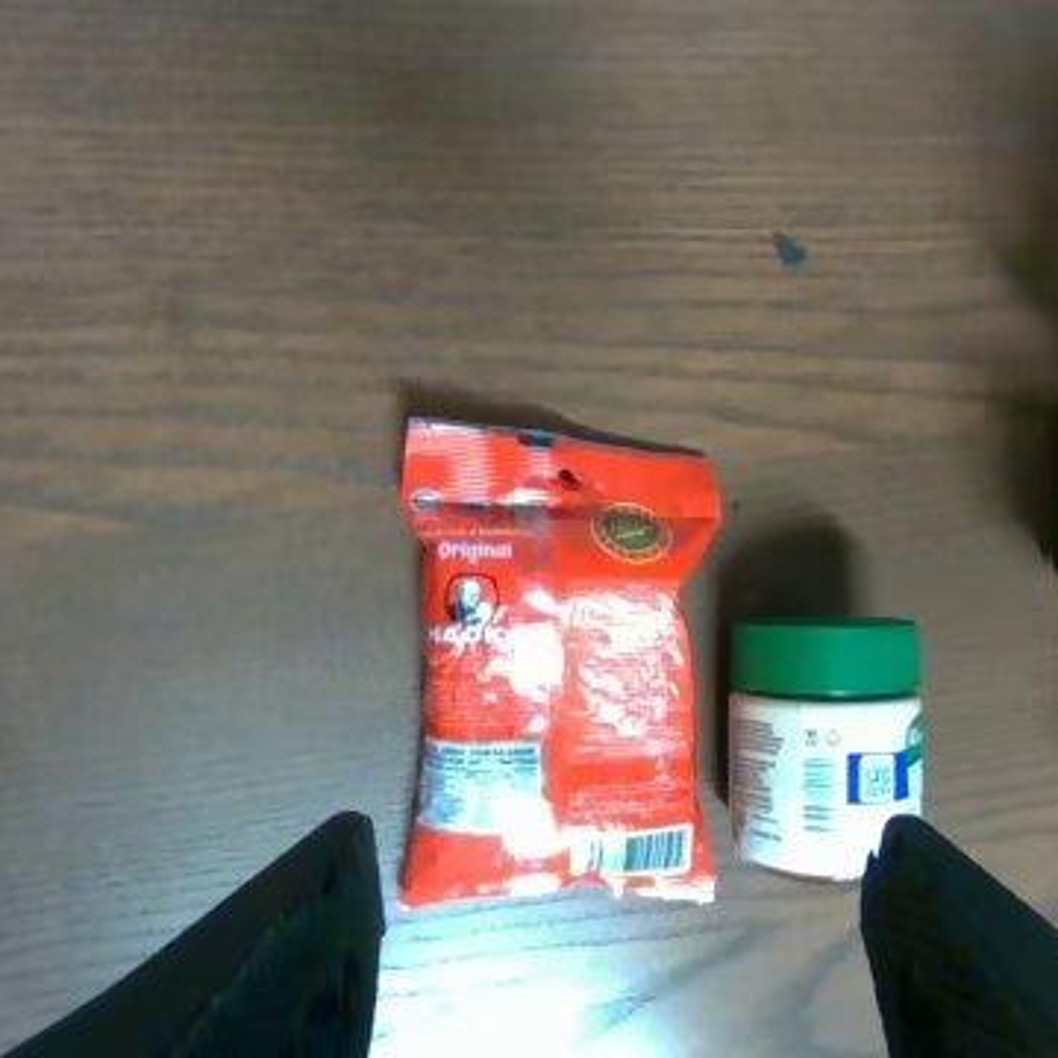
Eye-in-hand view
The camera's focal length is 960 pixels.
Query: From the camera's view, the green ribbed lid is not on which side of the thin red crinkly packet at x=565, y=524: right or left?
(1) left (2) right
Result: (1) left
Query: In a mirrored copy of this image, which would be further left, the thin red crinkly packet at x=565, y=524 or the green ribbed lid?
(1) the thin red crinkly packet (2) the green ribbed lid
Result: (2) the green ribbed lid
Query: Discarding the one that sits lower in the picture, which of the thin red crinkly packet at x=565, y=524 or the barcode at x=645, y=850 is kept?
(1) the thin red crinkly packet (2) the barcode
Result: (1) the thin red crinkly packet
Query: Reading the picture downward from its upper edge, which comes last, the barcode or the green ribbed lid?
(1) the green ribbed lid (2) the barcode
Result: (2) the barcode
